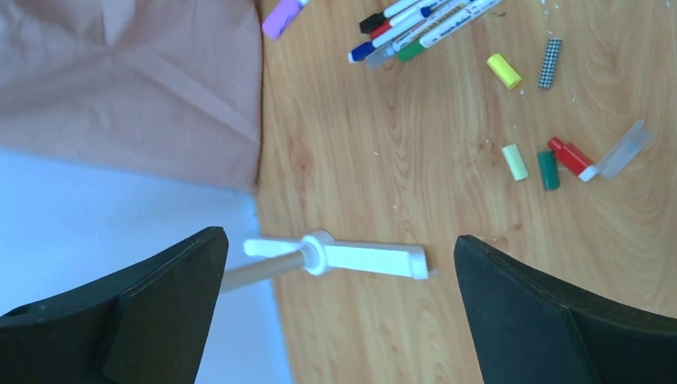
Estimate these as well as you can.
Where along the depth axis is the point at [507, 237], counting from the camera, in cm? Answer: 36.0 centimeters.
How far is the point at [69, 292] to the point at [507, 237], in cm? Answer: 34.7 centimeters.
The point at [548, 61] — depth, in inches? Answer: 11.7 inches.
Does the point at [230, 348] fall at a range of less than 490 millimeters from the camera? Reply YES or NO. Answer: NO.
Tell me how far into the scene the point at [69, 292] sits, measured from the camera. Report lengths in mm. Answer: 85 millimeters.
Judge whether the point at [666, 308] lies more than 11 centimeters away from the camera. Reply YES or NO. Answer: YES.
